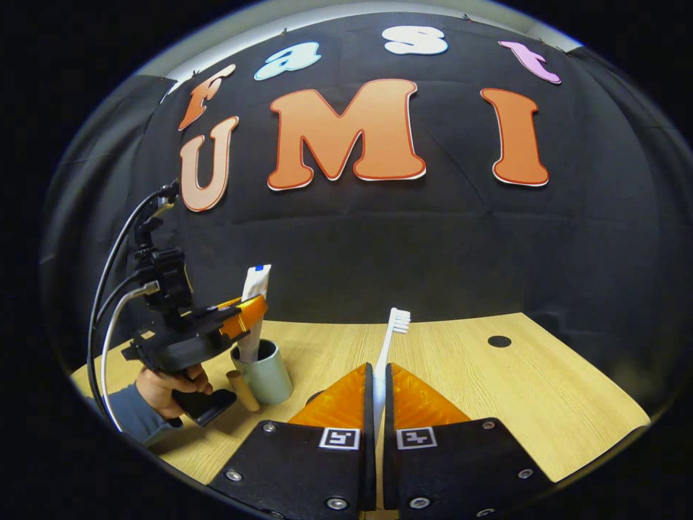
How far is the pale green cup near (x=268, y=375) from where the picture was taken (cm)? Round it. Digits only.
26

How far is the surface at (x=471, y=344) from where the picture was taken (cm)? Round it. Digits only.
37

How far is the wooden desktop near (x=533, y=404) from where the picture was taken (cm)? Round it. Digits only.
17

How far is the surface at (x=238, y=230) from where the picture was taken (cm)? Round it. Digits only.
57

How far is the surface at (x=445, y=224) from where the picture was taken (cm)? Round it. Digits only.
44

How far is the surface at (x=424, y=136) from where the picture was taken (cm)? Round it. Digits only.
40

